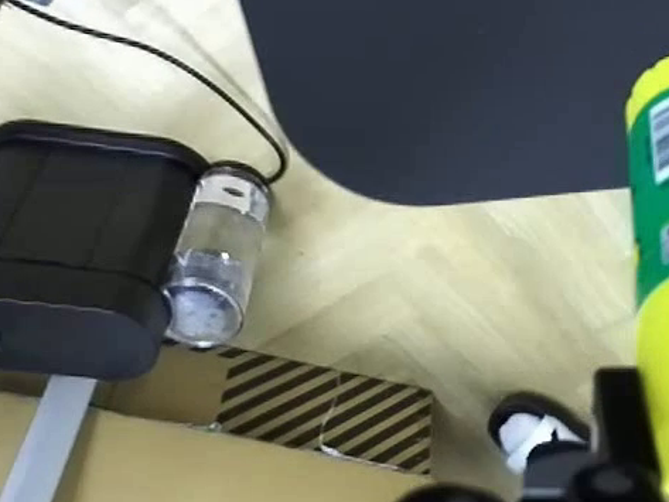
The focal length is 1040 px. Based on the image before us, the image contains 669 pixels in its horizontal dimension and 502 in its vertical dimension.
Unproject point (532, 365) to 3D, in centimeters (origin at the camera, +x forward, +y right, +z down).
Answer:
(152.5, 29.3, 17.1)

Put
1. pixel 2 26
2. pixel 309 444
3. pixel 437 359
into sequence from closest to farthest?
1. pixel 2 26
2. pixel 309 444
3. pixel 437 359

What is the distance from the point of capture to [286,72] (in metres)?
0.395

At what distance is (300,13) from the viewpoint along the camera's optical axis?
377 millimetres

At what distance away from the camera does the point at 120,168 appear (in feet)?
4.292

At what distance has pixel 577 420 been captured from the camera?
1.594 metres

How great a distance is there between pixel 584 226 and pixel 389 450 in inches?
16.43

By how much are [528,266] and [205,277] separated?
44.7 centimetres

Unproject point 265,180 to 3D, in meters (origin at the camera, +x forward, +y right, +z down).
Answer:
(1.344, -0.081, -0.087)

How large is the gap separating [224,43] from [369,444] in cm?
57.3

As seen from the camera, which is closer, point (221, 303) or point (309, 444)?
point (221, 303)

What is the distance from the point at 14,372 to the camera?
1300 mm

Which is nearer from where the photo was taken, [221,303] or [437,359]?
[221,303]

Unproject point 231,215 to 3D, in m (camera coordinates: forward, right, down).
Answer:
(1.290, -0.117, -0.041)

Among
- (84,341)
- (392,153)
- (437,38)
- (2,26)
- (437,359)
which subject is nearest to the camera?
(437,38)

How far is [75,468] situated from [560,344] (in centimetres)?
67.0

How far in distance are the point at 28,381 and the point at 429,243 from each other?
0.510 m

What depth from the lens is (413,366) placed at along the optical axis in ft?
5.066

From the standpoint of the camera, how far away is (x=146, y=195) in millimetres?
1271

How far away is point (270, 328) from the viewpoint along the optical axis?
1.521 metres

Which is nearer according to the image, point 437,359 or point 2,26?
point 2,26

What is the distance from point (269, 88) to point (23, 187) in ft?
3.043

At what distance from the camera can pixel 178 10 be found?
1226 mm
